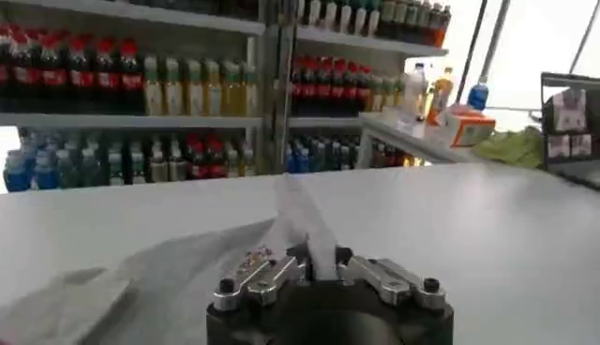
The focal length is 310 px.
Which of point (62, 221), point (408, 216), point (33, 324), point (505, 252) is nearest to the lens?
point (33, 324)

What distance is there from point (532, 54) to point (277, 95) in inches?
107.68

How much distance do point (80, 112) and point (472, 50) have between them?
2.453 m

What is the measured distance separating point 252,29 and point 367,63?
0.834m

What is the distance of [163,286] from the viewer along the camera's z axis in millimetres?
273

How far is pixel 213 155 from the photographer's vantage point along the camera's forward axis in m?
1.259

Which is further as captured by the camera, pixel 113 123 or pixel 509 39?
pixel 509 39

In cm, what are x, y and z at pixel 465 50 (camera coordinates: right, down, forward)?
(127.0, -97.5, 237.1)

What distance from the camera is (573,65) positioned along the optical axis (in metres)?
2.918

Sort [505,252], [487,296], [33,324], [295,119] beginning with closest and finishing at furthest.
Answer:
[33,324] < [487,296] < [505,252] < [295,119]

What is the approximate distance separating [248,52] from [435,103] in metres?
0.906

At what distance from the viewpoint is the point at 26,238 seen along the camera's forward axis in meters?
0.333

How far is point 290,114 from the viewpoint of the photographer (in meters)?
1.227

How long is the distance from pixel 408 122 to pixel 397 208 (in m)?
0.706

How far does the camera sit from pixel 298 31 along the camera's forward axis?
118.9 centimetres

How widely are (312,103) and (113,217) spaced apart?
1.101 metres

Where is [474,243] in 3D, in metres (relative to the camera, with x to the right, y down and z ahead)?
(0.240, 0.092, 0.425)

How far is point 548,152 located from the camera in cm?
79.8

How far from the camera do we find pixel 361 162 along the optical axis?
53.24 inches

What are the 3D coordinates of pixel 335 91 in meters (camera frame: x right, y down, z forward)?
(0.153, -0.382, 1.389)

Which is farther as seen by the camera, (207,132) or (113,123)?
(207,132)

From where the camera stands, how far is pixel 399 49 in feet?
4.827

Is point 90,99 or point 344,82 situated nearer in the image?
point 90,99
